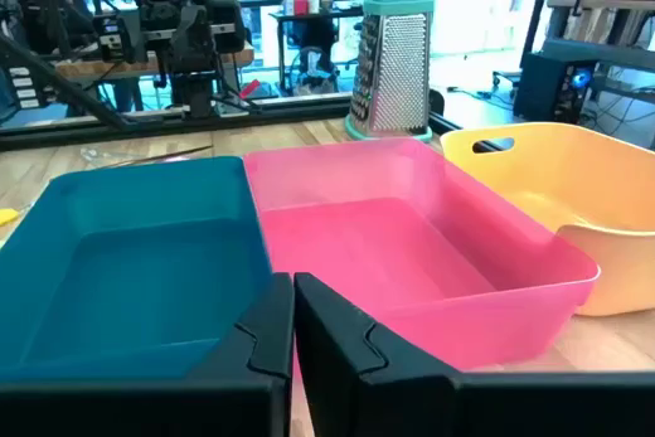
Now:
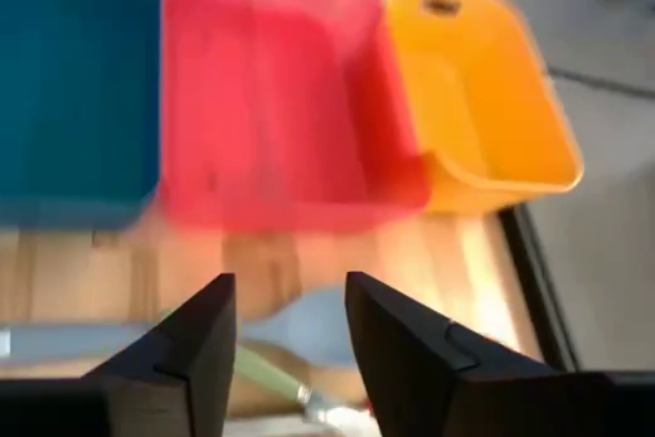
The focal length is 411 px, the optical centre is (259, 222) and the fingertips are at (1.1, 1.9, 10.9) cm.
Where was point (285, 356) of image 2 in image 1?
out of view
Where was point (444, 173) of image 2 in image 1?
[593, 234]
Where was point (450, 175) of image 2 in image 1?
[602, 233]
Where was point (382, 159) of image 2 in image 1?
[507, 264]
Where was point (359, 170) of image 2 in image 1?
[485, 282]
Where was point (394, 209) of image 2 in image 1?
[555, 286]
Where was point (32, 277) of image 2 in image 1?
out of view
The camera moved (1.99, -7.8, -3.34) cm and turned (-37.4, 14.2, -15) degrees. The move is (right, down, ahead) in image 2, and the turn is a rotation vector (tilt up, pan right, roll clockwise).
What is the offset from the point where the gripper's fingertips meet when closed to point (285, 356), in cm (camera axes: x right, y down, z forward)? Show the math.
Same point in image 1: out of view, so can't triangulate
Depth by eye ≈ 27.9 cm
Right of the camera = (x − centre x) × depth ÷ focal length = (285 − 259) × 27.9 ÷ 411 = 1.8 cm
Down from the camera = (y − centre y) × depth ÷ focal length = (356 − 222) × 27.9 ÷ 411 = 9.1 cm
Offset = (right, down, depth) − fingertips = (1.8, 9.1, 27.9) − (1.1, 1.9, 10.9) = (0.7, 7.2, 17.0) cm
Would closing now pinch that exact spot? no
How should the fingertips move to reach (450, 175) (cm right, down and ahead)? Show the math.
Same point in image 1: (602, 233)
Lens distortion: small
With the camera's turn undone = (602, 233) rotated by (37.4, -14.2, 15) degrees = (508, 36)
Disparity in y = 36 − 175 = -139 px
Pixels from centre = 36 − 222 = -186 px
Depth = (focal length × move down − pixels from centre × move ahead) ÷ disparity = (411 × (-7.8) − (-186) × (-3.34)) ÷ (-139) = (-3205.8 − 621.24) ÷ (-139) = -3827.04 ÷ (-139) = 27.5 cm
Right of the camera = (x − centre x) × depth ÷ focal length = (450 − 259) × 27.5 ÷ 411 = 12.8 cm
Down from the camera = (y − centre y) × depth ÷ focal length = (175 − 222) × 27.5 ÷ 411 = -3.1 cm
Offset = (right, down, depth) − fingertips = (12.8, -3.1, 27.5) − (1.1, 1.9, 10.9) = (11.7, -5.0, 16.6) cm
Would closing now pinch that exact spot? no
